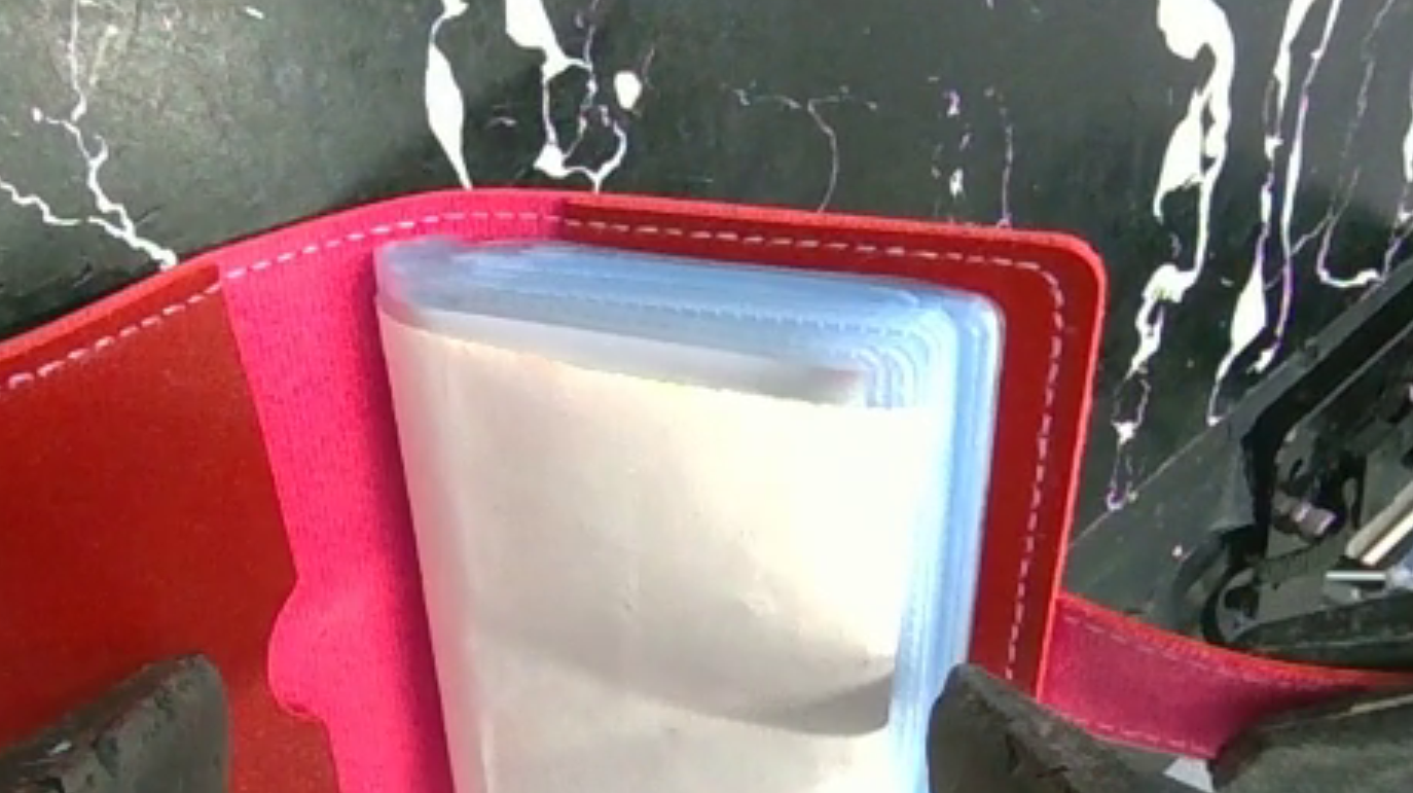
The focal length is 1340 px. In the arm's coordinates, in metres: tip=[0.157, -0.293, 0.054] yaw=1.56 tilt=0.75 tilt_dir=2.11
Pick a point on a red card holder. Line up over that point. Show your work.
Red card holder: pixel (103, 498)
Where the gripper would land: (513, 633)
Gap right in the picture ≈ -0.037 m
Gap up in the picture ≈ 0.022 m
Picture right, in the arm's axes = (cos(yaw), sin(yaw)) = (cos(1.56), sin(1.56)) = (0.011, 1.000)
Picture up, in the arm's axes = (-sin(yaw), cos(yaw)) = (-1.000, 0.011)
Move = gap right · picture right + gap up · picture up = -0.037 · (0.011, 1.000) + 0.022 · (-1.000, 0.011) = (-0.022, -0.037) m
New position = tip + move = (0.157, -0.293) + (-0.022, -0.037) = (0.135, -0.330) m
Length of the move = √((-0.022)² + (-0.037)²) = 0.043 m
Already lined up (within 0.02 m)? 0.043 ≥ 0.02, so no
